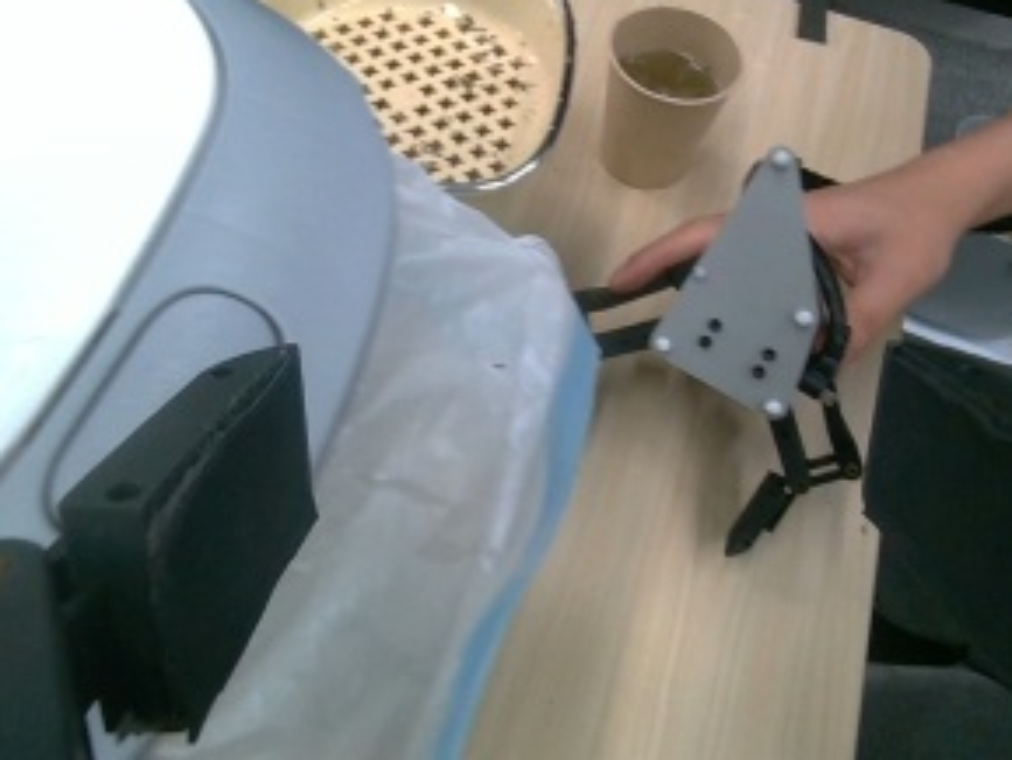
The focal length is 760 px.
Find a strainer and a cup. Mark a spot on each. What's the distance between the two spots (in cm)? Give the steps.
Strainer: at (439, 15), depth ≈ 36.5 cm
Cup: at (677, 57), depth ≈ 43.2 cm
Offset across the image ≈ 12.9 cm
Depth offset = 43.2 − 36.5 = 6.7 cm
Straight-line distance = √(offset across the image² + depth offset²) = √(12.9² + 6.7²) = 14.5 cm
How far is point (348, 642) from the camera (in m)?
0.125
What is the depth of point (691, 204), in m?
0.455
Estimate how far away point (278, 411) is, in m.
0.083
